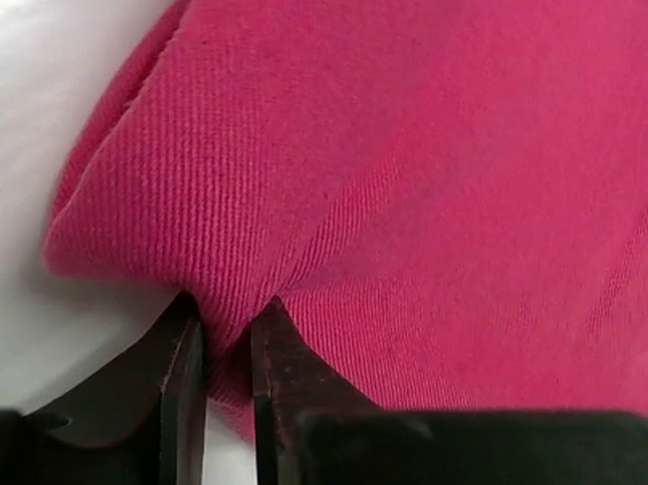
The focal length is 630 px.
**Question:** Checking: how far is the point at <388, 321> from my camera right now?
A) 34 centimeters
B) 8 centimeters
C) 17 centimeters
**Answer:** C) 17 centimeters

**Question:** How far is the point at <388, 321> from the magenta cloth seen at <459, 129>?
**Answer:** 6 centimeters.

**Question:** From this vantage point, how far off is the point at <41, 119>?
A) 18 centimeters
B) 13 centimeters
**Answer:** B) 13 centimeters

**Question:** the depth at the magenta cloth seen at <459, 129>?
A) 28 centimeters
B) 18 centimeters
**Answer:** B) 18 centimeters

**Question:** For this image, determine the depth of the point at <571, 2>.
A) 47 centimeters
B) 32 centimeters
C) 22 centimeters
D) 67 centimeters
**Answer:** C) 22 centimeters

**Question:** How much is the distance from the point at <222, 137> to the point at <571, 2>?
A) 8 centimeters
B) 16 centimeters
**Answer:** B) 16 centimeters

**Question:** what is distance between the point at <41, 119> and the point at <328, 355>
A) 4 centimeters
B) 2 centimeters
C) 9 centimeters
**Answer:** C) 9 centimeters

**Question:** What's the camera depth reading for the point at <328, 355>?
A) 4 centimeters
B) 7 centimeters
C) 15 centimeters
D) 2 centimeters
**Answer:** C) 15 centimeters

